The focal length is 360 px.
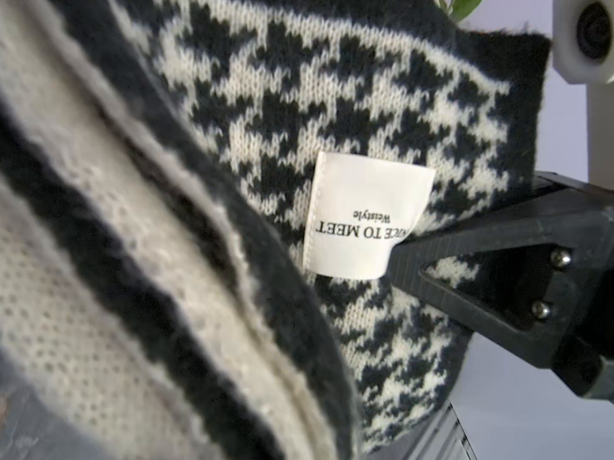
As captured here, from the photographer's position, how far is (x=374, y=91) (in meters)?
0.140

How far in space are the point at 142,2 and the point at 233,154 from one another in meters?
0.049

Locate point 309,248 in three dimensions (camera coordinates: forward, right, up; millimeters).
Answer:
(146, 0, -7)

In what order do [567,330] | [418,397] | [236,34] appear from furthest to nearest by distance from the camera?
[418,397]
[567,330]
[236,34]

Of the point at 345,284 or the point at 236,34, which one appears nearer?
the point at 236,34

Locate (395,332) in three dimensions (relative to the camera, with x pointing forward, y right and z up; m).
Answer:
(0.172, 0.040, -0.045)

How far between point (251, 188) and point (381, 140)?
0.052 metres

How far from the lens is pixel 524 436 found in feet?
2.169

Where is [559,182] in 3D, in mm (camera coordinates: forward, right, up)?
(164, 103, 17)

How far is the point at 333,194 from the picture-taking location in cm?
14.2

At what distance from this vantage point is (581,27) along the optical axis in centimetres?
14.4

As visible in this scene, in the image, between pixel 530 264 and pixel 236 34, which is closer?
pixel 236 34

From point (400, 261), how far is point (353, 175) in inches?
1.56

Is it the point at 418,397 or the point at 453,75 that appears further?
the point at 418,397

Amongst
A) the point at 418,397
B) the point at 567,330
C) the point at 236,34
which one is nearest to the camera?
the point at 236,34

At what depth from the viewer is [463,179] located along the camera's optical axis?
6.12 inches

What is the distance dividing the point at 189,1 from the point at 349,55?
56 millimetres

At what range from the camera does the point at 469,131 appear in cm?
15.2

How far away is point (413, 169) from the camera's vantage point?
0.480ft

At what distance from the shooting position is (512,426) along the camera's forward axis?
0.668 meters

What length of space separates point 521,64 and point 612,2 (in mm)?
28

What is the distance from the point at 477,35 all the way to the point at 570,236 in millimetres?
77

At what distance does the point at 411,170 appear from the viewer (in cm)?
14.6
